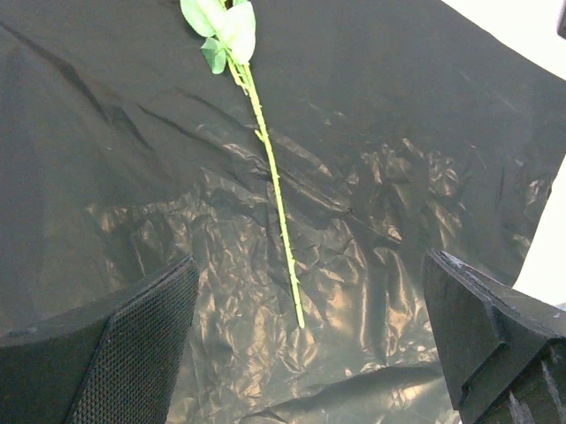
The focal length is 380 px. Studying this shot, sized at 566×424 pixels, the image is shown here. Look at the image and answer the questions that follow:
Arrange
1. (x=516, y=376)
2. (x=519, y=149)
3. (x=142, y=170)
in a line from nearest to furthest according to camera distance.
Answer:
(x=516, y=376), (x=142, y=170), (x=519, y=149)

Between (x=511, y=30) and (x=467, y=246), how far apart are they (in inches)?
10.29

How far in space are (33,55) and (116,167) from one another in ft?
0.358

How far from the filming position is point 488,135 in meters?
0.402

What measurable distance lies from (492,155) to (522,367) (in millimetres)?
383

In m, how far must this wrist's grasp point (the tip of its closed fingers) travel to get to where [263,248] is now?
0.207

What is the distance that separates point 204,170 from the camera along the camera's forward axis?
34.8 centimetres

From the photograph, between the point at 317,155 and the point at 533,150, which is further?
the point at 533,150

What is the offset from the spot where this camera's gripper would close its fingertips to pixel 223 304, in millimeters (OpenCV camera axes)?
(-65, 63, 196)

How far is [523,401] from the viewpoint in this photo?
0.076m

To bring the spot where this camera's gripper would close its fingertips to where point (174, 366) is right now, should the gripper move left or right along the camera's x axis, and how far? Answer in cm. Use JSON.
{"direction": "left", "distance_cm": 4.7}

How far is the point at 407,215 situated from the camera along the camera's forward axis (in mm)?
380

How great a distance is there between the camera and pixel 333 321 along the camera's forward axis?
1.180 feet

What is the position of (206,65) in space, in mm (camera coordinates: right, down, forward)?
(-70, -135, 358)

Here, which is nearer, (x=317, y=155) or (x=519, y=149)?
(x=317, y=155)

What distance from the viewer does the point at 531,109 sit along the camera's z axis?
41.3 centimetres

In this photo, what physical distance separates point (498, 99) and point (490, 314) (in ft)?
1.317

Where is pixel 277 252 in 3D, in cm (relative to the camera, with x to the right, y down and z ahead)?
(-0.5, 3.7, 35.5)

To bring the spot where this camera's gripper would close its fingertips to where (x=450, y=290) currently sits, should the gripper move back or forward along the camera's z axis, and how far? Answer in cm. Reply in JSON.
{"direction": "back", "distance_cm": 3.2}

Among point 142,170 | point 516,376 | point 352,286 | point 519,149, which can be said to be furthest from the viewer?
point 519,149

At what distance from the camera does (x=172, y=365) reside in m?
0.124

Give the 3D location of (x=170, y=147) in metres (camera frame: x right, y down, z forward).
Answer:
(-0.098, -0.057, 0.344)

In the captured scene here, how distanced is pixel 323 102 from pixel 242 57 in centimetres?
8.6

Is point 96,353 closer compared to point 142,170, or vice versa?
point 96,353

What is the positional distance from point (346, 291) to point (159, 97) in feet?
0.809

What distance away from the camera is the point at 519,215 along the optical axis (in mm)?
400

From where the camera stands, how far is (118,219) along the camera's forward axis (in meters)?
0.328
